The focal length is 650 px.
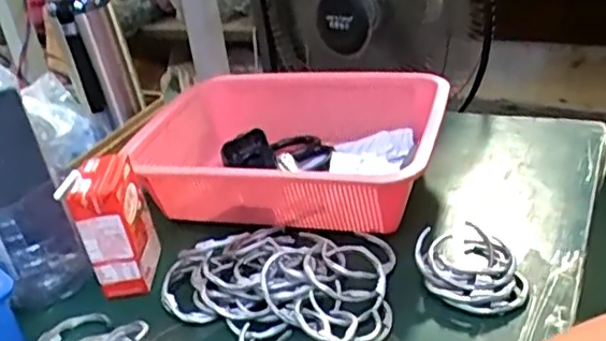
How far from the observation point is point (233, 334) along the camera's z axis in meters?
0.499

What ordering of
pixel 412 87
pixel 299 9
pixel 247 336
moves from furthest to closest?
pixel 299 9 > pixel 412 87 > pixel 247 336

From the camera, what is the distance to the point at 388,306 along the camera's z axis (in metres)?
0.498

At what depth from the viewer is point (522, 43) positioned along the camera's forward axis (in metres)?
1.984

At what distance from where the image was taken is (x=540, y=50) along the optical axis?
2030mm

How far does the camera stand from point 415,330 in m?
0.488

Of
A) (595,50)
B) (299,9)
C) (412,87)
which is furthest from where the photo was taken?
(595,50)

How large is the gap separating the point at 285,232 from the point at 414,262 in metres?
0.125

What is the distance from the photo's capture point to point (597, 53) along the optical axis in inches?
82.19

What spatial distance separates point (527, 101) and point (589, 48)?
1.110 feet

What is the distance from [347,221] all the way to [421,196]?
0.079 metres

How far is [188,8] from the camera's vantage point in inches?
28.44

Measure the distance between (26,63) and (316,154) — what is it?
0.468 meters

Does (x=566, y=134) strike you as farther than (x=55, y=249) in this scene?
Yes

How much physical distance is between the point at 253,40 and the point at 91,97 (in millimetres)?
1189

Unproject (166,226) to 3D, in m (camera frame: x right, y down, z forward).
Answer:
(-0.136, 0.056, 0.644)

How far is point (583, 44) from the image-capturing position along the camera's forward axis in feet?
6.550

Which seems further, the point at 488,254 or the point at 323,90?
the point at 323,90

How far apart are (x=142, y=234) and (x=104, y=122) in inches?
9.34

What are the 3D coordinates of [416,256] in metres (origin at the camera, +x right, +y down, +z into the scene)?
(0.090, 0.068, 0.513)

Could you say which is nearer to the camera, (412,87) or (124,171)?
(124,171)

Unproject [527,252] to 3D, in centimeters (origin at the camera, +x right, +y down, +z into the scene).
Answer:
(19.0, 7.0, 54.9)

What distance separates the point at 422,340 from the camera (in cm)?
47.9
